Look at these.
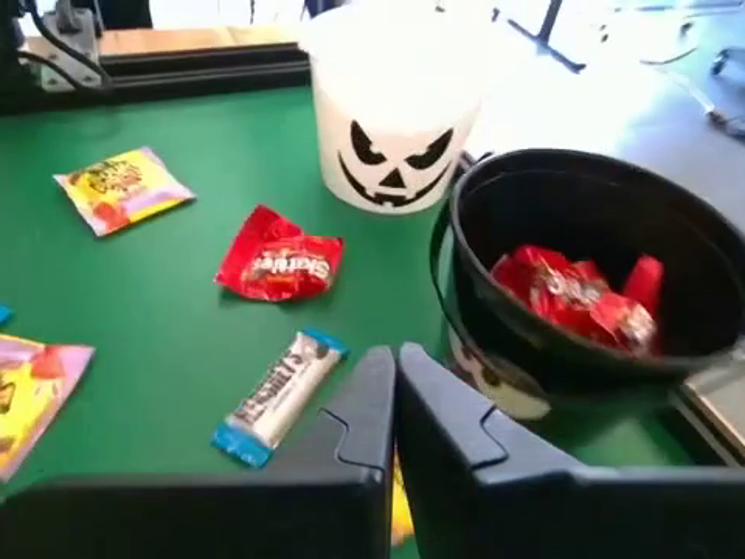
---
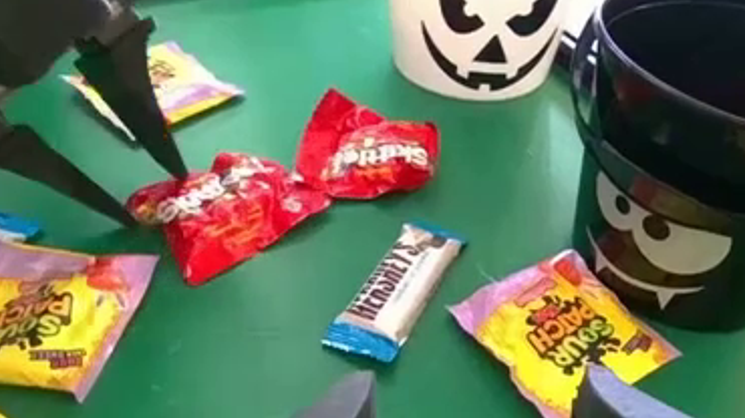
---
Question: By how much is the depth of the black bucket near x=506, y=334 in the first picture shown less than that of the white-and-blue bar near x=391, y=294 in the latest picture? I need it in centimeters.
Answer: 8.3 cm

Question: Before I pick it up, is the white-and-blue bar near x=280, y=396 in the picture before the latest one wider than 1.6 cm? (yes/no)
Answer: Yes

